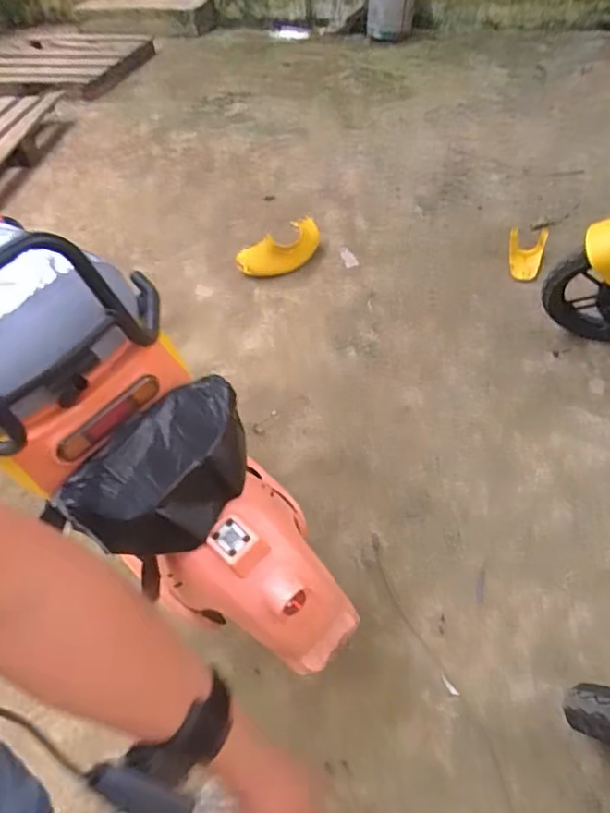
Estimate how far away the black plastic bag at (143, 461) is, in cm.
72.2
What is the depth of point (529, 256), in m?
1.69
